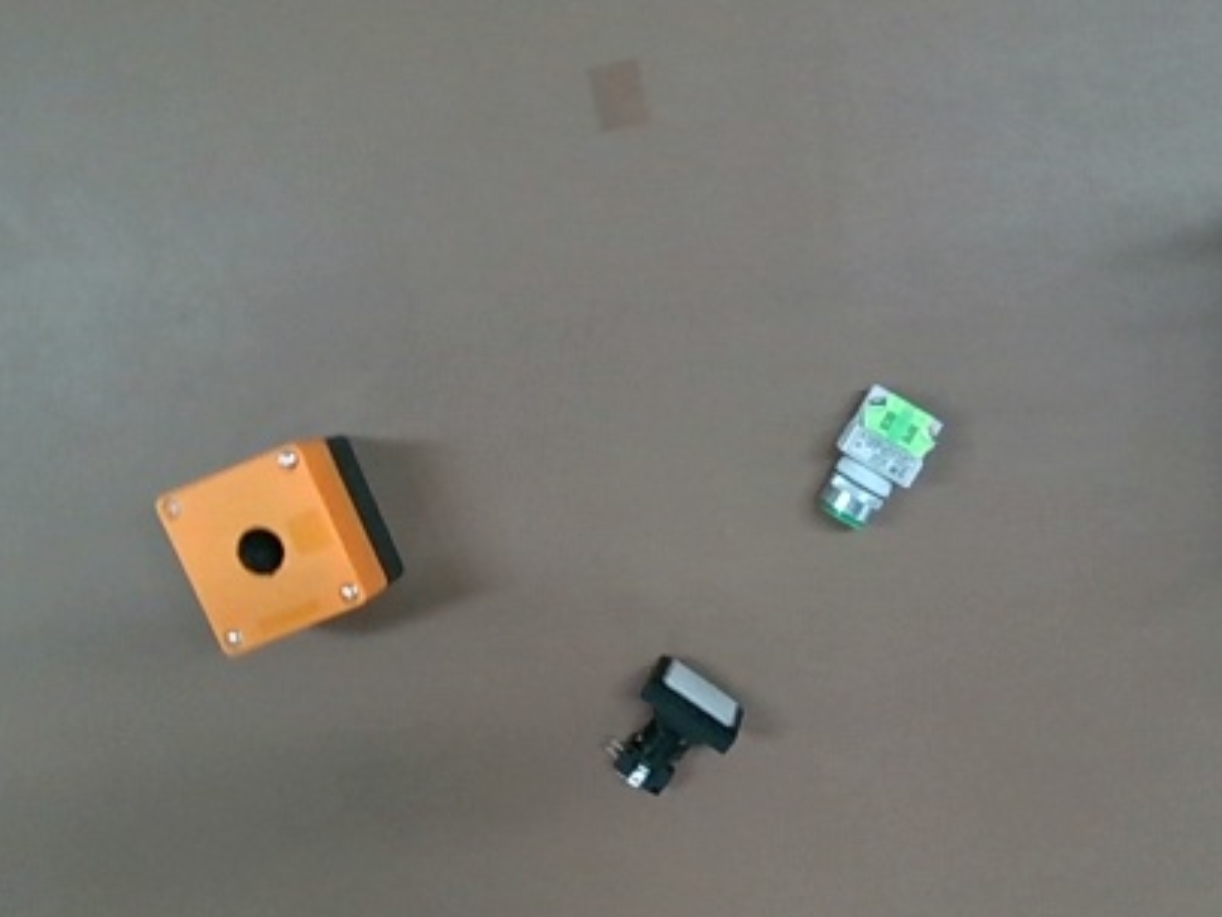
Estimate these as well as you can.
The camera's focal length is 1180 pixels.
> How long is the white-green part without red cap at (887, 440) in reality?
6.3 cm
